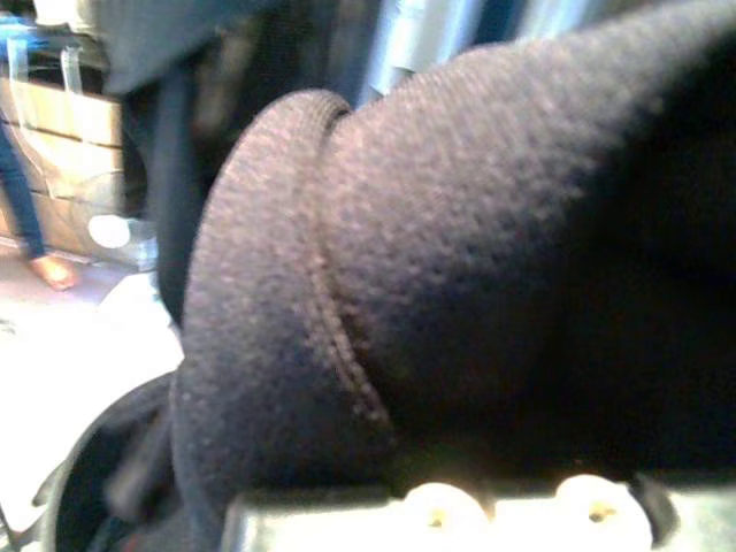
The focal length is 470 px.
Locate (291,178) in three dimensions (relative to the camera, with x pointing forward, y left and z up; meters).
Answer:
(0.073, 0.012, 0.014)

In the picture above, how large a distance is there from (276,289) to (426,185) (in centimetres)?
2.7

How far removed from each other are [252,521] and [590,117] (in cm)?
7.2

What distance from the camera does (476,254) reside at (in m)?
0.064

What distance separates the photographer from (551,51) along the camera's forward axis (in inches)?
2.72

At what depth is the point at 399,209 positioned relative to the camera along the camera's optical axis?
0.068 meters

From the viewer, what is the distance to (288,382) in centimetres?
6.7

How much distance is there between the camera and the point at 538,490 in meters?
0.066

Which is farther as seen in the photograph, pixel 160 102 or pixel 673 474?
pixel 160 102

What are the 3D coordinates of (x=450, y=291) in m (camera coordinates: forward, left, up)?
(0.064, -0.011, -0.003)

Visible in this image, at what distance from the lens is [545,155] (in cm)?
6.4

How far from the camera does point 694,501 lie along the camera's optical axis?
0.063m

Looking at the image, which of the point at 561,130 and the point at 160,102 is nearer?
the point at 561,130

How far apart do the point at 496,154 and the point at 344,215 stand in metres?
0.024

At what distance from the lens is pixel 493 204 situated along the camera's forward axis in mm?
64

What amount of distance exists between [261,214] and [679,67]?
0.062 m
